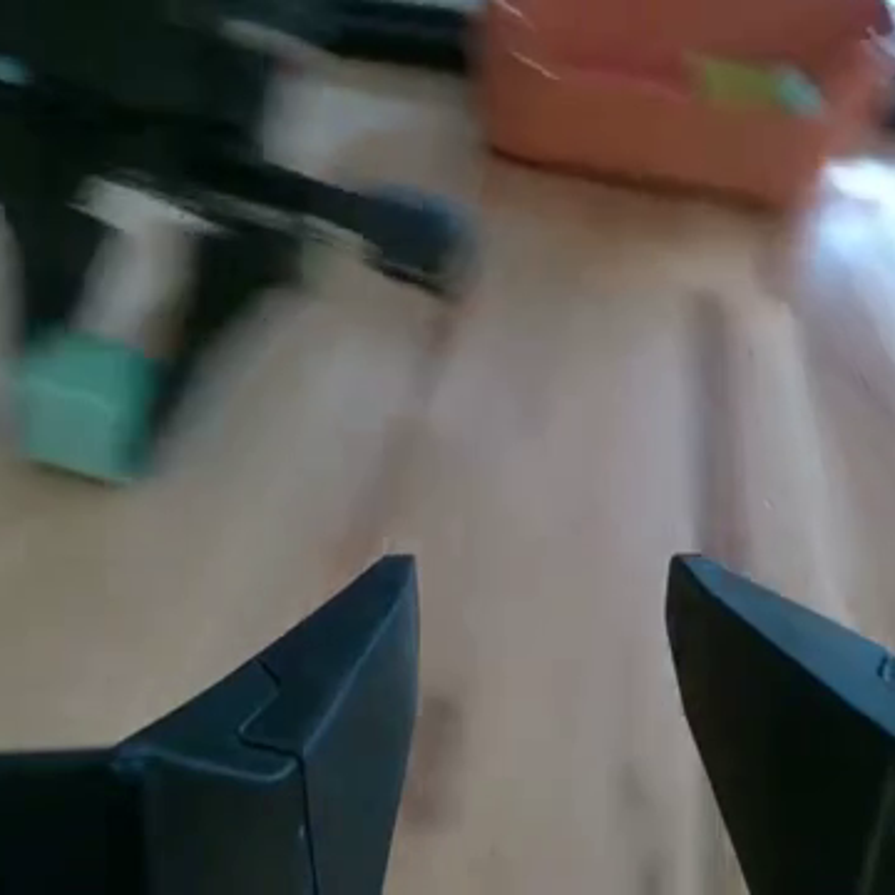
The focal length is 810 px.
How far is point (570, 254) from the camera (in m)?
0.36
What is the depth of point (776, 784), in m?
0.08
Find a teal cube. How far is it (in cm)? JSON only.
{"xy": [83, 376], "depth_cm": 22.5}
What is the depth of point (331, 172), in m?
0.40
